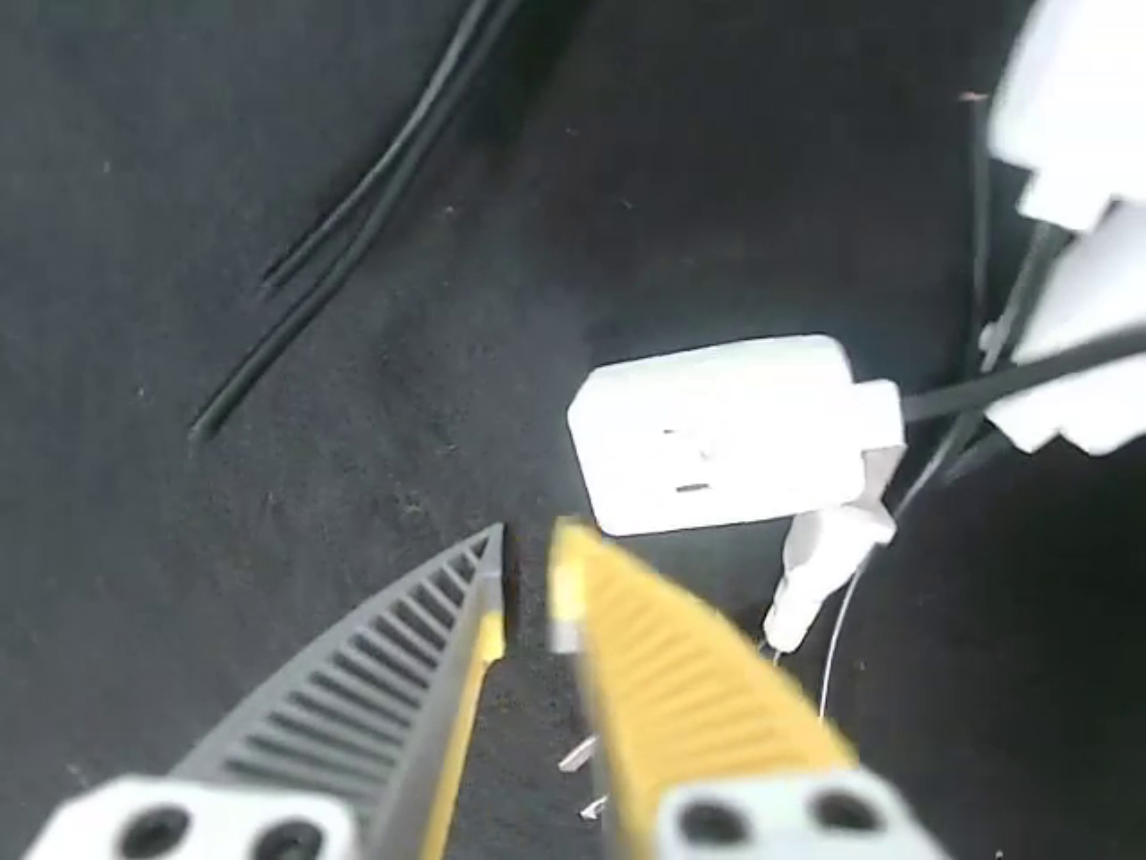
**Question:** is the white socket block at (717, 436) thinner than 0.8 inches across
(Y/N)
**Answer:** N

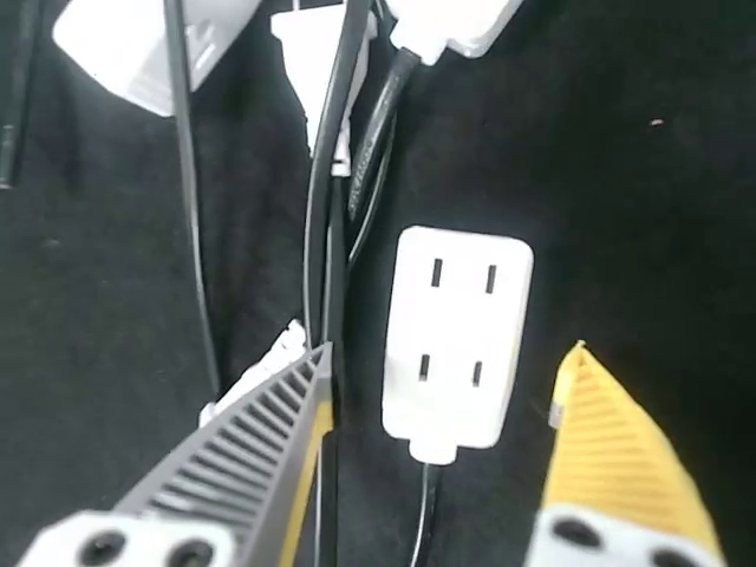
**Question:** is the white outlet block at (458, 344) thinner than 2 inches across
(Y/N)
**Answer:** Y

